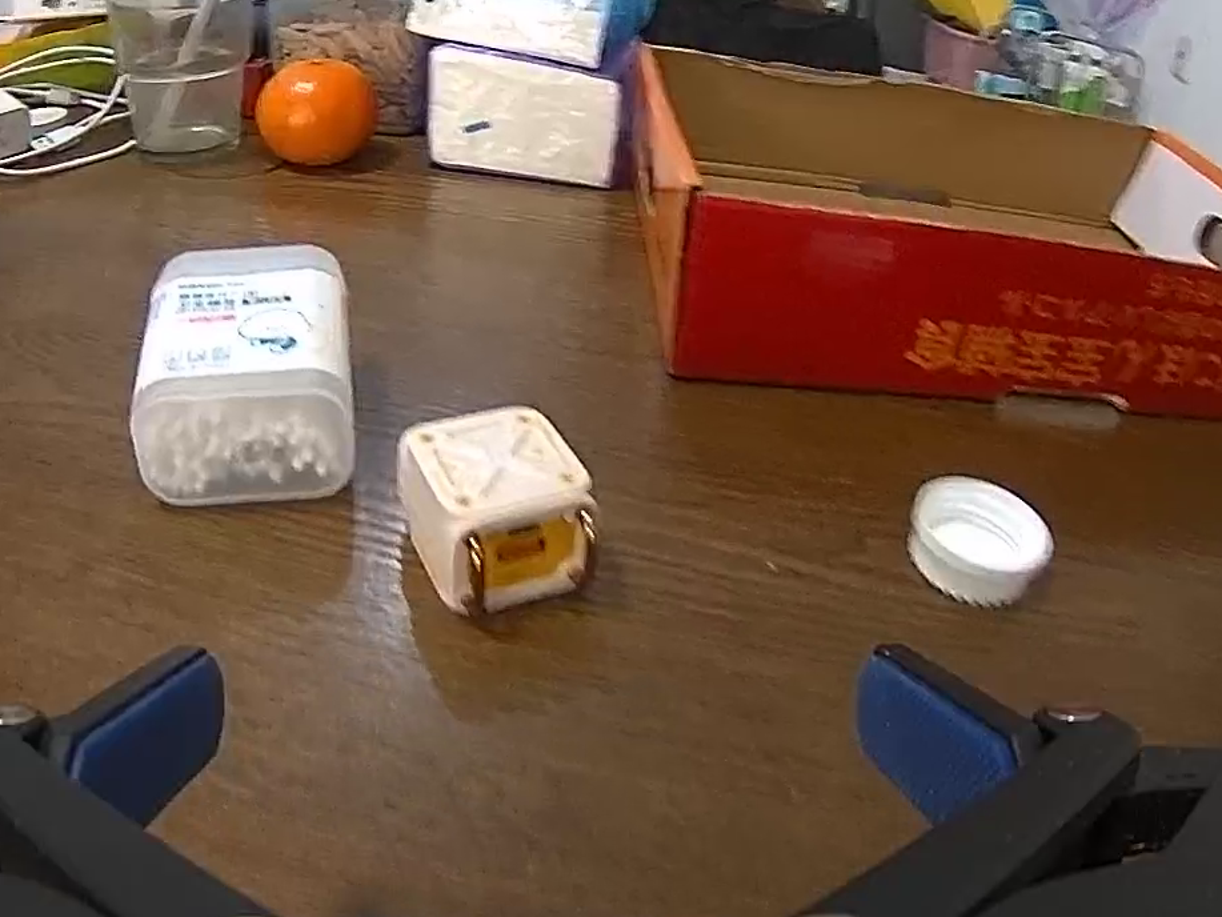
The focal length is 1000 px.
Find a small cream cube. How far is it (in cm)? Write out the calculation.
Pixel: (492, 491)
Opposite edges: (476, 413), (523, 603)
Size in the image = sqrt((523 - 476)**2 + (603 - 413)**2) = 196 px
True size ~ 5.2 cm
Distance from the camera = focal length * true size / size in the image = 1000 * 5.2 / 196 = 26.5 cm
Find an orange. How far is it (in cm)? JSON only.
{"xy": [315, 107], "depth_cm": 49.1}
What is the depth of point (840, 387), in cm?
35.5
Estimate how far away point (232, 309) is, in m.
0.290
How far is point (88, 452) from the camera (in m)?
0.296
